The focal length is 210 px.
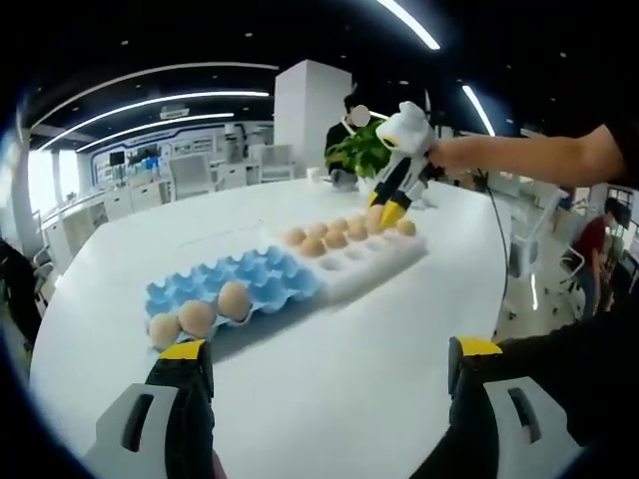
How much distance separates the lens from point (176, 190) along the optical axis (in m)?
1.660

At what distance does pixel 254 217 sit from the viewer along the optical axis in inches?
24.03

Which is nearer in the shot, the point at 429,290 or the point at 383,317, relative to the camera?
the point at 383,317

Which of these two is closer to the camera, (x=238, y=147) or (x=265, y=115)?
(x=238, y=147)

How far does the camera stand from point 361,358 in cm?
20.4

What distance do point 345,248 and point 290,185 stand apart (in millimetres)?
818

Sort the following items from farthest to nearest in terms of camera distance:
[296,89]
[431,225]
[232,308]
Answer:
[296,89] > [431,225] > [232,308]

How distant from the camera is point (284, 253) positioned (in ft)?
1.141

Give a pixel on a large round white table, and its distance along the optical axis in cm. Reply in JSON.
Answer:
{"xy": [329, 349], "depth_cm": 21.5}

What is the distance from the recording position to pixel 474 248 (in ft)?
1.495

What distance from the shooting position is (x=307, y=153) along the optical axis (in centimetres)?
314.9

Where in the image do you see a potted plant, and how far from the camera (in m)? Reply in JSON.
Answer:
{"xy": [354, 150], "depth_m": 0.793}

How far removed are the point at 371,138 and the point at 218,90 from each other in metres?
5.163

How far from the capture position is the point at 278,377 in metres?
0.178

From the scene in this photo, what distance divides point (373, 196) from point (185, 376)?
362 mm

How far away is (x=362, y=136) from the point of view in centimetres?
77.4

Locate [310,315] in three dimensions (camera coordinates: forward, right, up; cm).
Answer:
(26.4, -2.1, -9.4)

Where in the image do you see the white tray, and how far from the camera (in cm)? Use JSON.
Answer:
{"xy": [359, 267], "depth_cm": 32.1}

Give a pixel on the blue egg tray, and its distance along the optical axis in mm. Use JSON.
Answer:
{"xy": [255, 284], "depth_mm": 260}

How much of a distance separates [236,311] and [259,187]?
3.111 feet

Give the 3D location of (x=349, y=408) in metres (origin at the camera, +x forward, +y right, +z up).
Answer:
(0.149, 0.022, -0.151)
